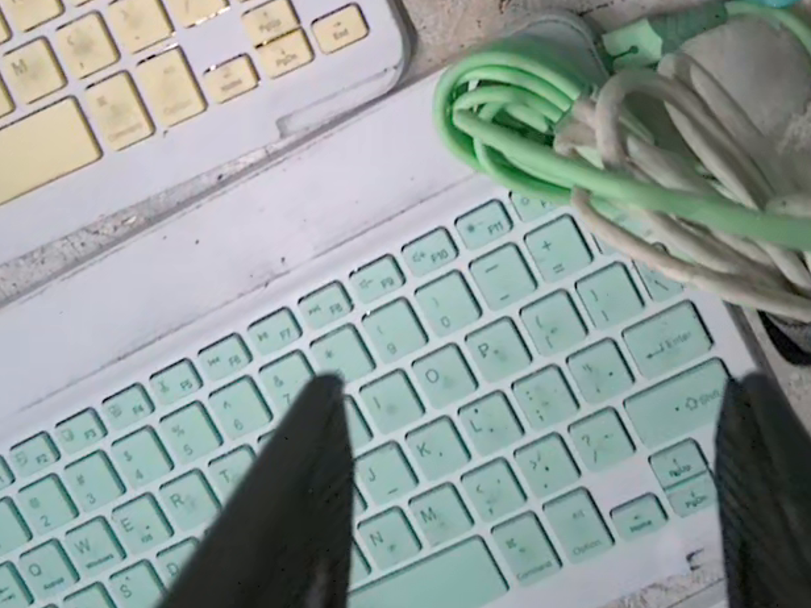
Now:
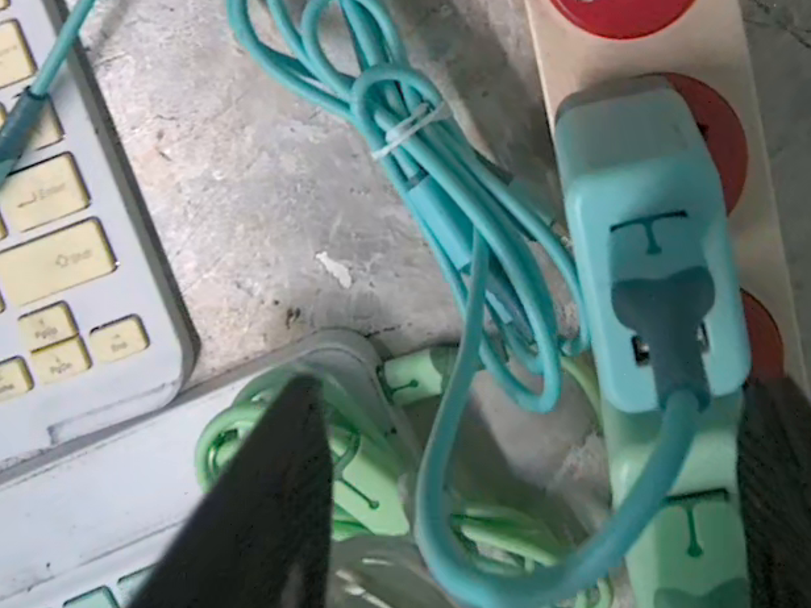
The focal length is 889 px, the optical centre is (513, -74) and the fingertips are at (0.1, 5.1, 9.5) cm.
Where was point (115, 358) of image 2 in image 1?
[337, 47]
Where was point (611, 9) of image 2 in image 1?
out of view
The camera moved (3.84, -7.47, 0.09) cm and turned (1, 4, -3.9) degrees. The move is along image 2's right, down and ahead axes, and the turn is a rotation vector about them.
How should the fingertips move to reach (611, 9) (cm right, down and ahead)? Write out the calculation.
In image 1: out of view, so can't triangulate
Estimated depth ≈ 19.1 cm
Right of the camera = (x − centre x) × depth / focal length = (611 − 513) × 19.1 / 889 = 2.1 cm
Down from the camera = (y − centre y) × depth / focal length = (9 − (-74)) × 19.1 / 889 = 1.8 cm
Offset = (right, down, depth) − fingertips = (2.1, 1.8, 19.1) − (0.1, 5.1, 9.5) = (2.0, -3.3, 9.6) cm
Is that point where the fingertips would close? no
